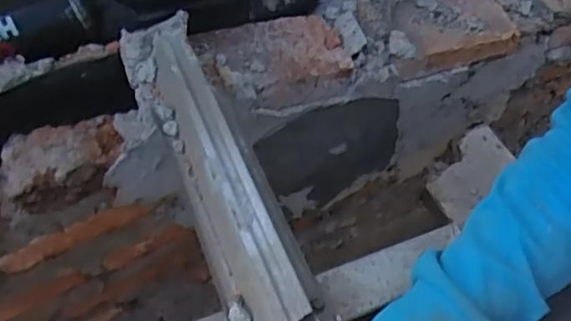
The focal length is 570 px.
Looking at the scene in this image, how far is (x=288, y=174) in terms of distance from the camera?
0.669 m

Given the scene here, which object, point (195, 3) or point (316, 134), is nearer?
point (195, 3)

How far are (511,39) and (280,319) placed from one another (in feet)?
1.561

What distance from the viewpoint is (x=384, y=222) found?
0.905 m

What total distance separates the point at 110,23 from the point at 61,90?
8.0cm

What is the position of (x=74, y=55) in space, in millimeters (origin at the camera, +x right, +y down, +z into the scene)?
(-193, -100, 562)

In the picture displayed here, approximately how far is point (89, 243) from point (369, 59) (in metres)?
0.350

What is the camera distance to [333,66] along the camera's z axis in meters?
0.566

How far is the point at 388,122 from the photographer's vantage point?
0.671 meters

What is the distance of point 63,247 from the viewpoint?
622 millimetres

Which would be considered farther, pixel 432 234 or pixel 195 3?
pixel 195 3

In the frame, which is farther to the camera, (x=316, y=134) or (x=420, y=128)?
(x=420, y=128)

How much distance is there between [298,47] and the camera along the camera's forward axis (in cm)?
57.5

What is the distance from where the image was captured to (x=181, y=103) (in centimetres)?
46.2

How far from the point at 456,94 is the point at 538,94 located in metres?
0.204

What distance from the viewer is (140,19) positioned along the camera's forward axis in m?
0.559

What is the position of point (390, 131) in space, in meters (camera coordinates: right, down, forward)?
(0.131, -0.036, 0.693)

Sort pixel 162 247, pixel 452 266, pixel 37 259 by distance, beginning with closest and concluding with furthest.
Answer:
pixel 452 266 < pixel 37 259 < pixel 162 247

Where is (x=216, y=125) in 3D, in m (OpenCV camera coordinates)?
(-0.050, -0.027, 0.442)

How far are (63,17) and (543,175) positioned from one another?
451mm

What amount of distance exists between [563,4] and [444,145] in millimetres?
254

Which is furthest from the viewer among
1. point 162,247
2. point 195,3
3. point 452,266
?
point 162,247

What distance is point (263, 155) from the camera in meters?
0.622
